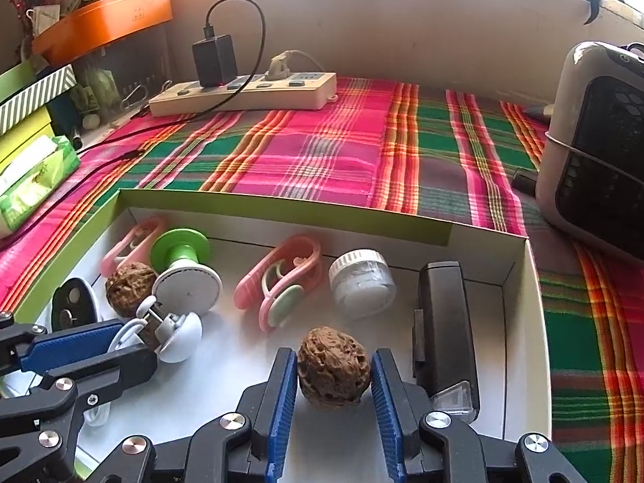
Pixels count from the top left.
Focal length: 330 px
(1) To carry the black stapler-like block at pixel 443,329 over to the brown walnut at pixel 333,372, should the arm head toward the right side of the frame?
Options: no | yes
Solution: no
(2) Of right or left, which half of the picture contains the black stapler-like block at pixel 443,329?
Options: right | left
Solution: right
